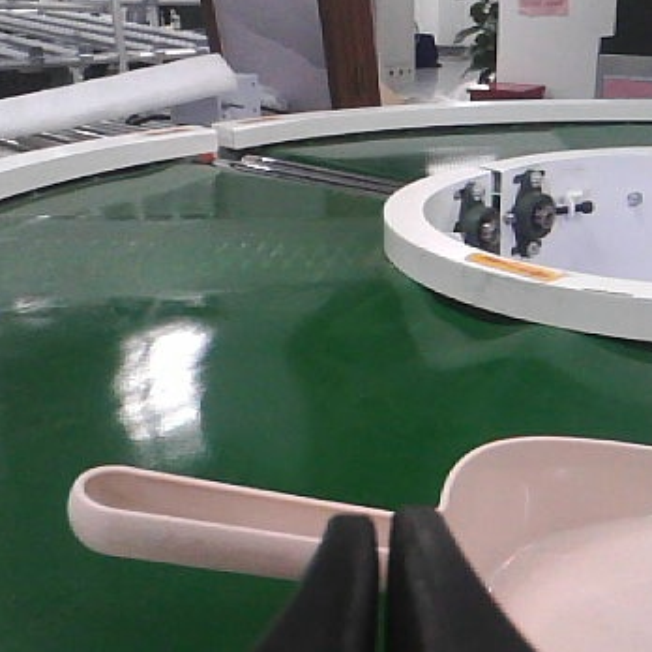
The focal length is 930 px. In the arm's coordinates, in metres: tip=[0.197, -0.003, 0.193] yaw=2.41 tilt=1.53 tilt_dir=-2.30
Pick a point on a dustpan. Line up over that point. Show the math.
Dustpan: at (649, 572)
Going straight down, the gripper lands: below the picture
Error right in the picture ~ 0.116 m
Error up in the picture ~ 0.229 m
Picture right, in the arm's axes = (cos(yaw), sin(yaw)) = (cos(2.41), sin(2.41)) = (-0.744, 0.668)
Picture up, in the arm's axes = (-sin(yaw), cos(yaw)) = (-0.668, -0.744)
Move = error right * picture right + error up * picture up = 0.116 * (-0.744, 0.668) + 0.229 * (-0.668, -0.744) = (-0.239, -0.093) m
Goal = tip + move = (0.197, -0.003) + (-0.239, -0.093) = (-0.042, -0.096) m
Distance to move = sqrt((-0.239)**2 + (-0.093)**2) = 0.256 m
Already lined up (within 0.02 m)? 0.256 >= 0.02, so no
